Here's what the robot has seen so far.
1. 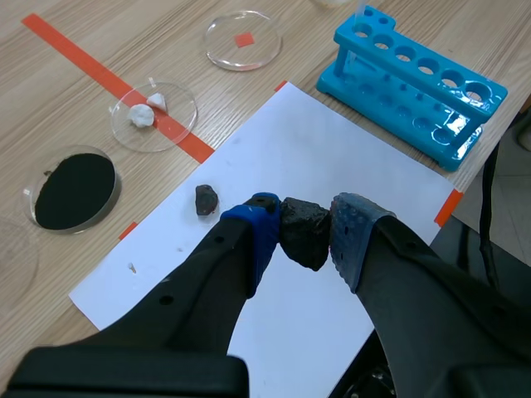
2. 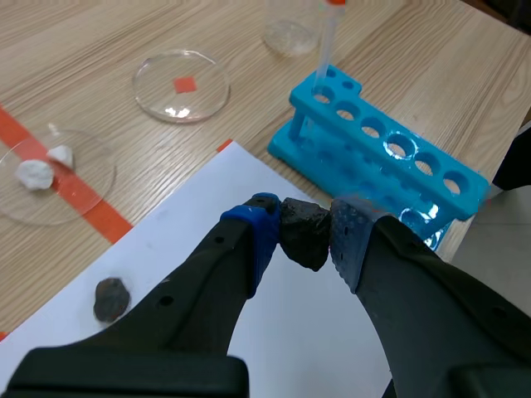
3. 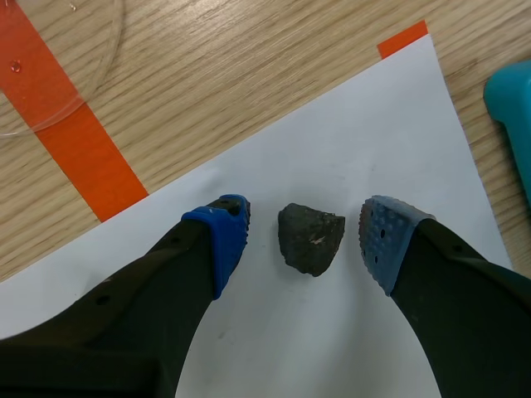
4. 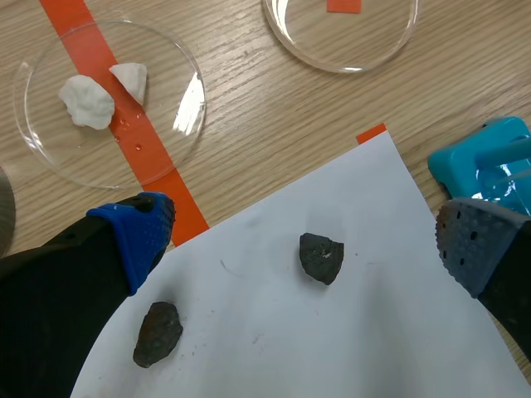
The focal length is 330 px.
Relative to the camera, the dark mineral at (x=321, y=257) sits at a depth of 0.160 m.
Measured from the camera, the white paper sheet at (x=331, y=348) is 0.175 m away.
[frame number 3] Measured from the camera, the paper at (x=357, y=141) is 0.122 m away.
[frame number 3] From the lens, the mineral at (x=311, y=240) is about 0.109 m away.
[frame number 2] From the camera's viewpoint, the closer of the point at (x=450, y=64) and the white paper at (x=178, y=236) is the white paper at (x=178, y=236).
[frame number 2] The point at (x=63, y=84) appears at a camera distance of 0.304 m.
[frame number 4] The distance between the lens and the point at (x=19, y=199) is 0.161 m.
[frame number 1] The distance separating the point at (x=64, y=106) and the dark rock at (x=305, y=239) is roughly 0.338 m.
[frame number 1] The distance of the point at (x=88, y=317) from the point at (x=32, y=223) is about 0.108 m.
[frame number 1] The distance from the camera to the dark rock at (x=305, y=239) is 0.142 m.
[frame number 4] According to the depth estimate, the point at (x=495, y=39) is 0.203 m from the camera.
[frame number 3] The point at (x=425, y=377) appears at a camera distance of 0.152 m.
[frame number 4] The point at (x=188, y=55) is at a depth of 0.177 m.
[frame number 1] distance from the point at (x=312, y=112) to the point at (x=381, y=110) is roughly 0.069 m
